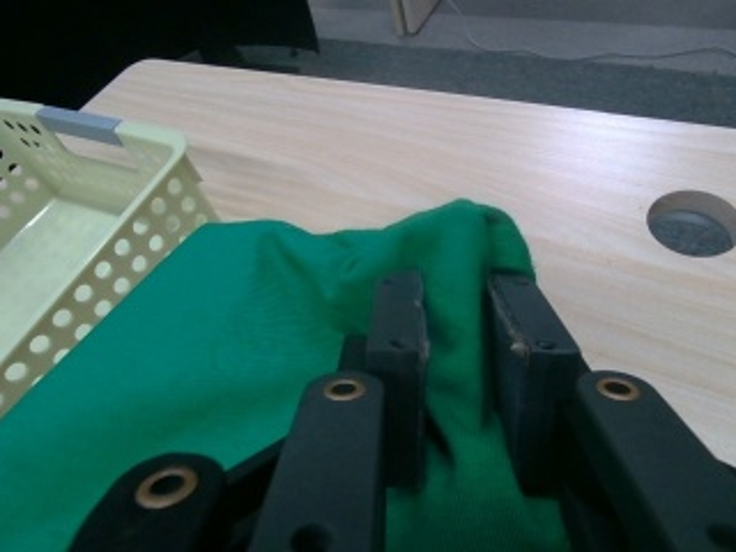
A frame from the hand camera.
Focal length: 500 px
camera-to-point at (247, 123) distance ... 43.6 cm
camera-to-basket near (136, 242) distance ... 27.8 cm
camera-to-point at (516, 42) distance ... 154.4 cm
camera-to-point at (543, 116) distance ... 35.4 cm
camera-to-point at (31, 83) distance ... 126.6 cm
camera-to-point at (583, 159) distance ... 32.1 cm
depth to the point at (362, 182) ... 35.9 cm
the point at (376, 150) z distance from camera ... 37.6 cm
